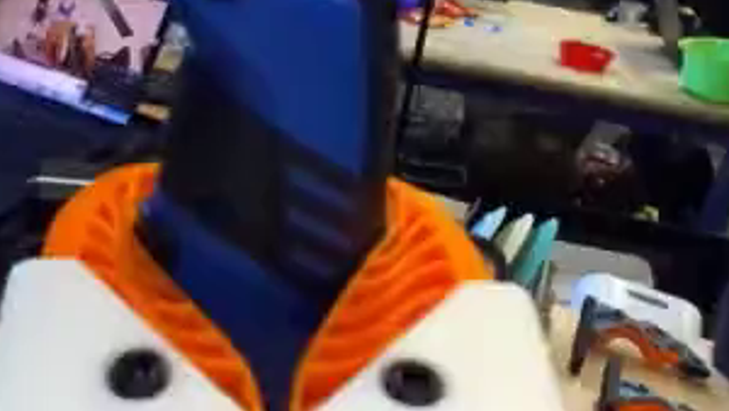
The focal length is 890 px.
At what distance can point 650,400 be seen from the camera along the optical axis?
2.508 feet

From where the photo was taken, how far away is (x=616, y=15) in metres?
3.210

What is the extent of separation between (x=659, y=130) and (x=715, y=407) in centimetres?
173.0

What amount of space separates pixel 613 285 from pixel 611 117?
57.02 inches

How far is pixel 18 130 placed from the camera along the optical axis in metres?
0.976

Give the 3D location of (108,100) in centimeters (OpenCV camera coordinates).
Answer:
(-30.4, -12.3, 102.1)

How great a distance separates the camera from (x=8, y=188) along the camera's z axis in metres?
0.873

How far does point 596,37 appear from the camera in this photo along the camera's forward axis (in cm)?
284.6

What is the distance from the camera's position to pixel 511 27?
2747 millimetres

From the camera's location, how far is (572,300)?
968 millimetres

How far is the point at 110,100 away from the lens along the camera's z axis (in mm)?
1020

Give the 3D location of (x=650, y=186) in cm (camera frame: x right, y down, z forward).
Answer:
(98.8, -7.5, 325.5)

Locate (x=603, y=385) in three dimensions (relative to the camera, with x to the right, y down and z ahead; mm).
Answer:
(195, 148, 778)

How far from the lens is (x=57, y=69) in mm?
1048

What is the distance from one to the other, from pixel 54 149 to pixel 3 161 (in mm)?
57
